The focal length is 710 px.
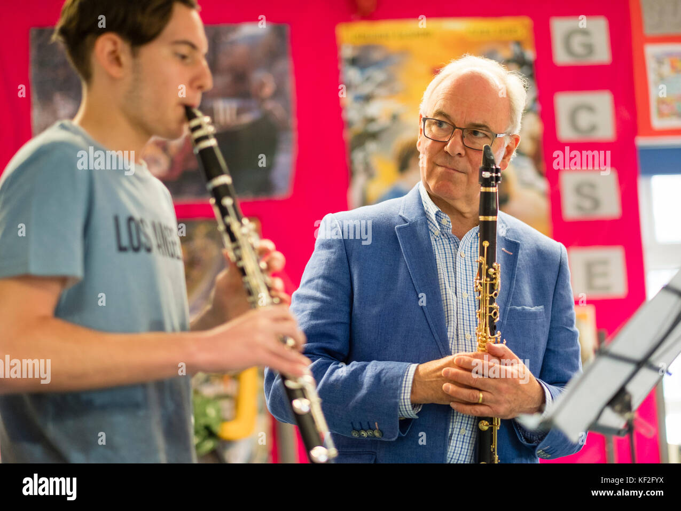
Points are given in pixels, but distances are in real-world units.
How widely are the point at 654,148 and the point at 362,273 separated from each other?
200 centimetres

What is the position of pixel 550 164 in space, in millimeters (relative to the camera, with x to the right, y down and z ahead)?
(918, -396, 3122)

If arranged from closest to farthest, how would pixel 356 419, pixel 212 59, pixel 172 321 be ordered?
pixel 172 321, pixel 356 419, pixel 212 59

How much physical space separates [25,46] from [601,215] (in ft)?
7.97

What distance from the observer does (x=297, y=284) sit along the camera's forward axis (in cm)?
297

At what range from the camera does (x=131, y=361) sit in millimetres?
1220

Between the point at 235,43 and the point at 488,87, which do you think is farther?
the point at 235,43

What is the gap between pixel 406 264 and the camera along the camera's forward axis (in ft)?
5.69

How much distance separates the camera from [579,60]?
10.2ft

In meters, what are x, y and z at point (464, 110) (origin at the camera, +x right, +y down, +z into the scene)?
(0.31, -0.36, 1.78)

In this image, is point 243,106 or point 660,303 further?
point 243,106

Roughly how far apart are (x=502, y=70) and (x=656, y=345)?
815 millimetres

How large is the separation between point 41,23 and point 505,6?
1850 millimetres

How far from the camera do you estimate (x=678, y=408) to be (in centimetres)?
314

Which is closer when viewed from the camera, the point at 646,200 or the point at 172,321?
the point at 172,321

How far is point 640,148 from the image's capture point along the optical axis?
3.15 metres

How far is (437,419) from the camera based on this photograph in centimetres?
166

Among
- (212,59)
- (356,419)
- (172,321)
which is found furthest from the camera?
(212,59)

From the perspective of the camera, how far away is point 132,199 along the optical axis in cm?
132

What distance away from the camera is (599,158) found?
316cm

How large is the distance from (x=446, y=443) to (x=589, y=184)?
1.90 meters

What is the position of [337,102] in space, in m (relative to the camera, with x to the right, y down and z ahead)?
(-0.01, -0.64, 2.98)

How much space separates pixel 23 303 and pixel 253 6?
6.19 ft
